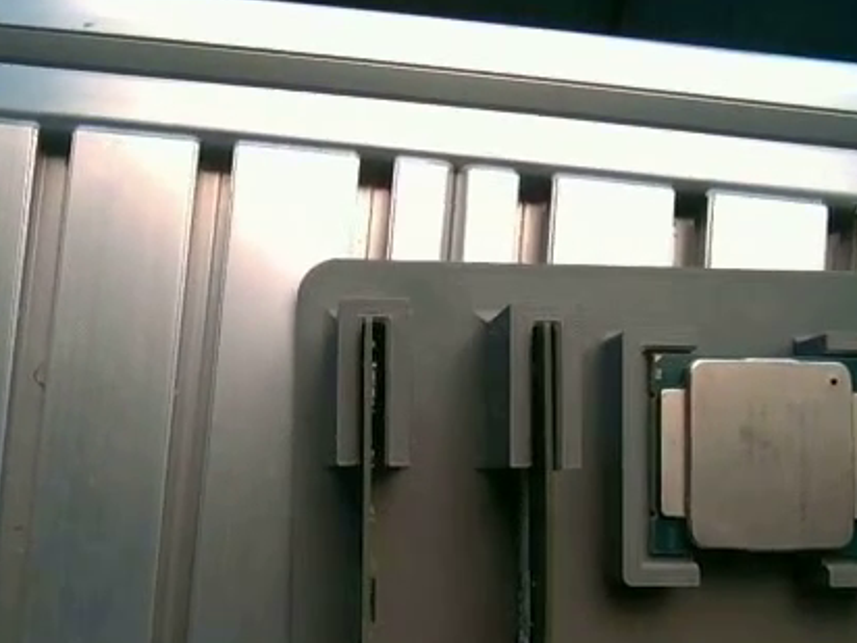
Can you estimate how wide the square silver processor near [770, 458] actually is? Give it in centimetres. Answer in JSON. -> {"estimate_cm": 3.8}
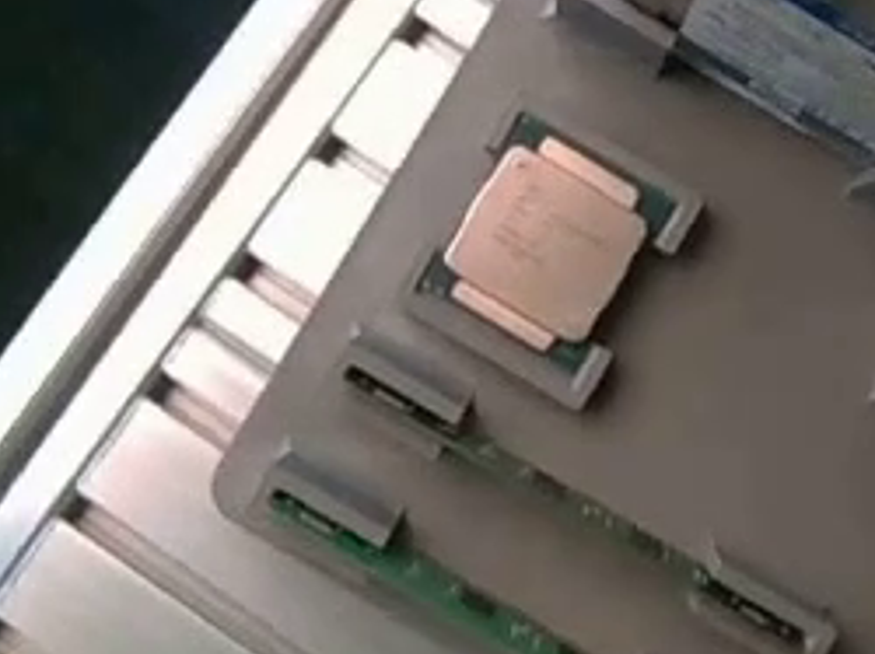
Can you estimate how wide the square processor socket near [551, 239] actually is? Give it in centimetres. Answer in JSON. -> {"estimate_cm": 4.4}
